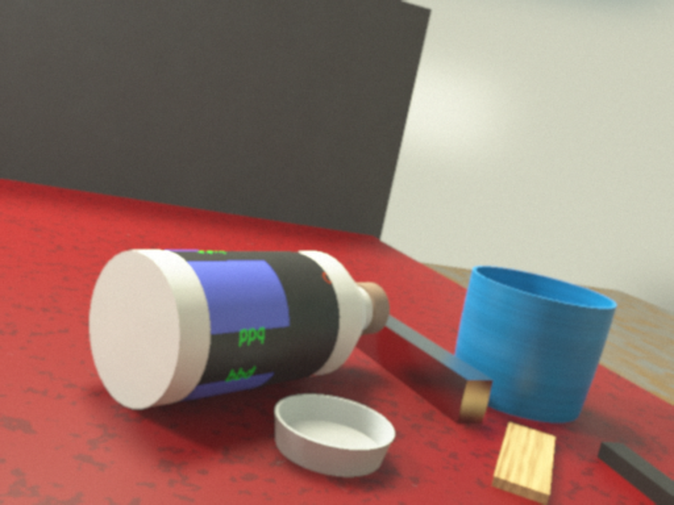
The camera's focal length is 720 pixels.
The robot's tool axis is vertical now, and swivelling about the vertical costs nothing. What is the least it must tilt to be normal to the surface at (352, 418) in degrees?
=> around 77 degrees
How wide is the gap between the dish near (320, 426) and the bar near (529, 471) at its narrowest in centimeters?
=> around 4.5 centimeters
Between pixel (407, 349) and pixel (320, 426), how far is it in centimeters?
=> around 10.0 centimeters
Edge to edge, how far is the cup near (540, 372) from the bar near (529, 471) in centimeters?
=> around 2.5 centimeters
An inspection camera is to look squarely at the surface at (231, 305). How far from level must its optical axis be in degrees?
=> around 33 degrees
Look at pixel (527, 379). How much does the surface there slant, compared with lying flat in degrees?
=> around 86 degrees
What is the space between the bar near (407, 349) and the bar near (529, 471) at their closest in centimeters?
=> around 1.3 centimeters
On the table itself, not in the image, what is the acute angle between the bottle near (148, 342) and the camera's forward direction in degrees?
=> around 40 degrees
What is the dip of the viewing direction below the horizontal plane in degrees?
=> around 10 degrees
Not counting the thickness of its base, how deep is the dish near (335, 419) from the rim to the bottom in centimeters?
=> around 1.1 centimeters
